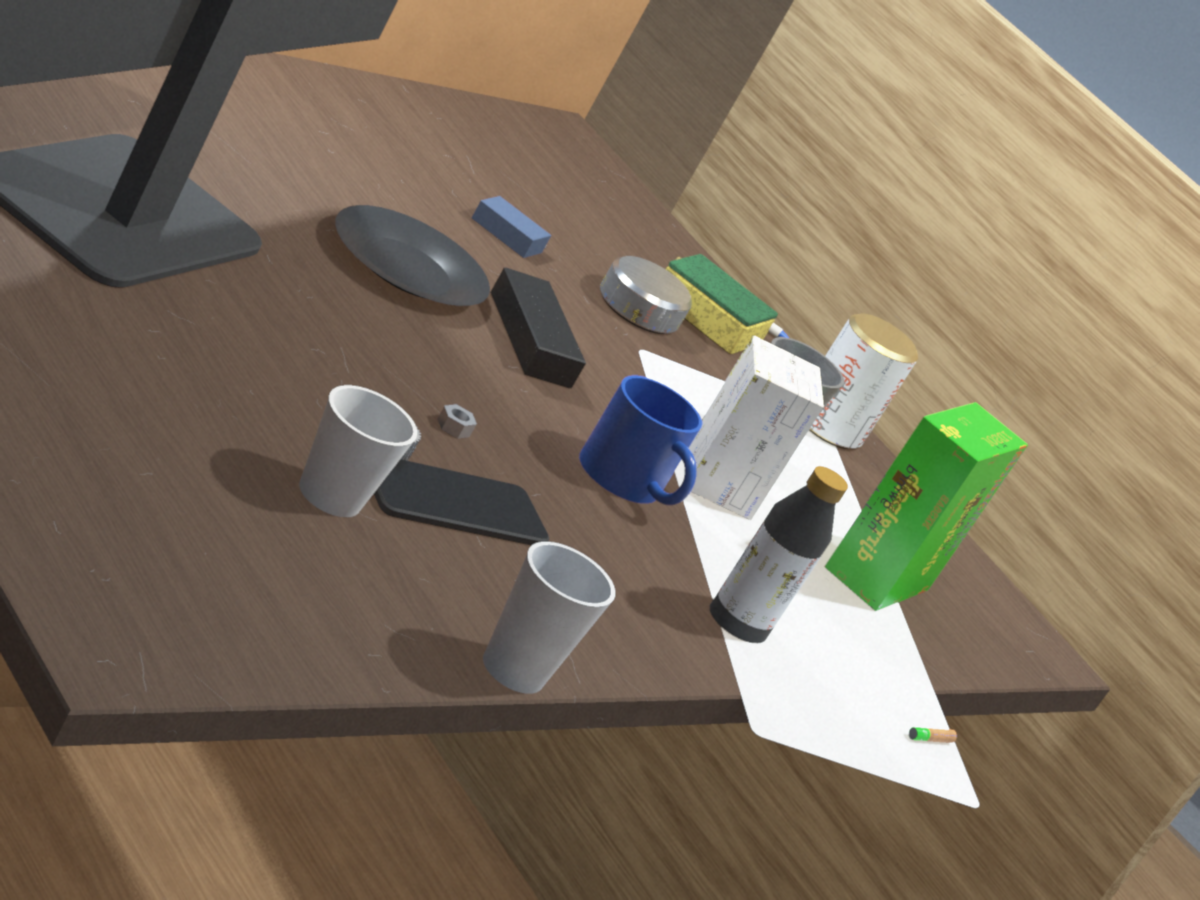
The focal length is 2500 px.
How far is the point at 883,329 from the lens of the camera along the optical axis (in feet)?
7.641

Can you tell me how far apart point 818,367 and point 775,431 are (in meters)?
0.164

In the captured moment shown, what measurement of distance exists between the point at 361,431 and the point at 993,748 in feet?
3.296

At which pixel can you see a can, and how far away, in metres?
[866, 379], 2.302 metres

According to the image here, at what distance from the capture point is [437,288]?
2191 millimetres

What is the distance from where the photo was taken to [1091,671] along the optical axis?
221.1 cm

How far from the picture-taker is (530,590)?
1695 millimetres

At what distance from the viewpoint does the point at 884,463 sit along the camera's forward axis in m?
2.365

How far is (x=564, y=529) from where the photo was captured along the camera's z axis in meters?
1.955

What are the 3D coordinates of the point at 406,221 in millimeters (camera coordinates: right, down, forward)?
(-174, -206, 2251)

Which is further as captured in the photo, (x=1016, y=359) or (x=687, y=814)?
(x=687, y=814)

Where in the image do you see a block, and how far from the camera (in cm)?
(511, 226), 234.5 cm

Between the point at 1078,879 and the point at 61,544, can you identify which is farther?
the point at 1078,879

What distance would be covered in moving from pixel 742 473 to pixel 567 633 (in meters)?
0.439

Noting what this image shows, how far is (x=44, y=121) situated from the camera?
2.095 m

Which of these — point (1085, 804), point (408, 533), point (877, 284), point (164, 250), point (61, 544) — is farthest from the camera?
point (877, 284)

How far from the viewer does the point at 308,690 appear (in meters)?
1.613

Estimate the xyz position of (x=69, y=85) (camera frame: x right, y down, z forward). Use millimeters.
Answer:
(-462, -317, 2175)

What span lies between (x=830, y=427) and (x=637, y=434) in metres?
0.359
